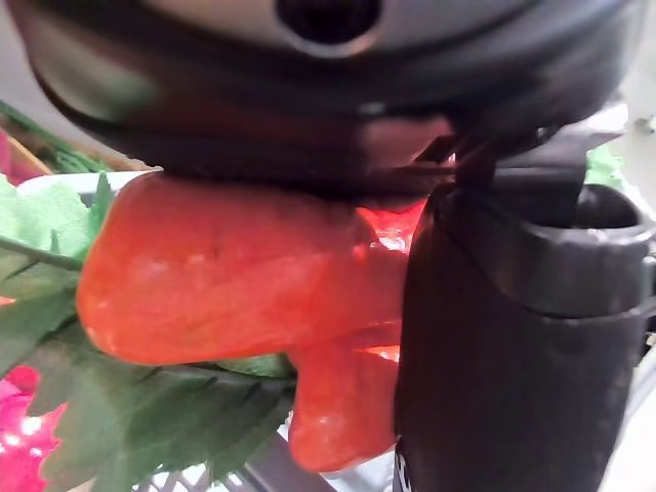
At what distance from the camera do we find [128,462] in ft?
0.289

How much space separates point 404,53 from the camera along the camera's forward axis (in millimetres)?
37

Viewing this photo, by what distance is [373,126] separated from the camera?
48 mm

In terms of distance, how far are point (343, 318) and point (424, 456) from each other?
33 millimetres

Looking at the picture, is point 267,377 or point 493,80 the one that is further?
point 267,377

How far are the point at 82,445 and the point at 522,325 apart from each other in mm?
116

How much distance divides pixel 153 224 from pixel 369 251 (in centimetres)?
4.4

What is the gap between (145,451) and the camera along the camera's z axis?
0.290 feet

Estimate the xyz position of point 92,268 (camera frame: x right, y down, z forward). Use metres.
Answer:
(-0.049, 0.000, 0.060)

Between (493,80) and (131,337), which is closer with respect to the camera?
(493,80)

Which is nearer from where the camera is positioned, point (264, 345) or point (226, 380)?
point (264, 345)

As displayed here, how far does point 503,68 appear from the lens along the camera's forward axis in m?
0.038

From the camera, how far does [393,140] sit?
51mm

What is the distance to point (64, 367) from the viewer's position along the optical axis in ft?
0.261

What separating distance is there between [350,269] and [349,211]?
0.014 metres

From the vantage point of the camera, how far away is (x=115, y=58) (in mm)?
41

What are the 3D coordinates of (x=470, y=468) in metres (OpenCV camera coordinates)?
(0.023, 0.036, 0.055)

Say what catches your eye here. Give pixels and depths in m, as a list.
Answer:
- carrot (227, 267): 0.061 m
